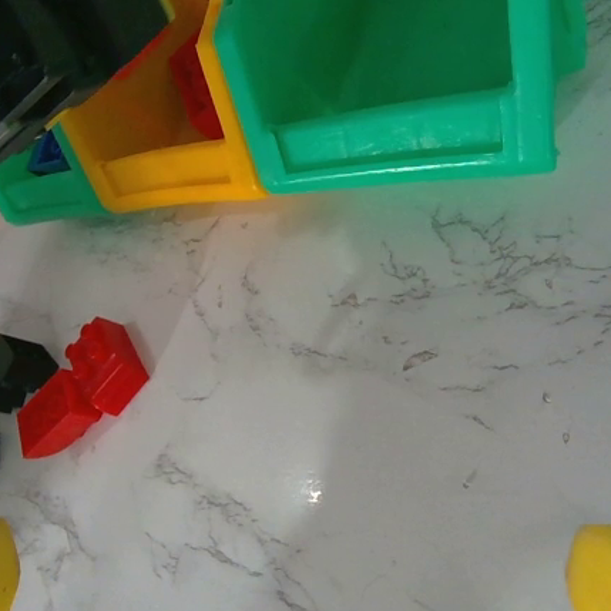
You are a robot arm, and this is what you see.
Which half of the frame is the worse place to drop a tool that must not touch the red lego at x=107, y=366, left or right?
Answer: Left.
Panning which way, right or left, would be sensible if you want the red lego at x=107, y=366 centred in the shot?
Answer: Left.
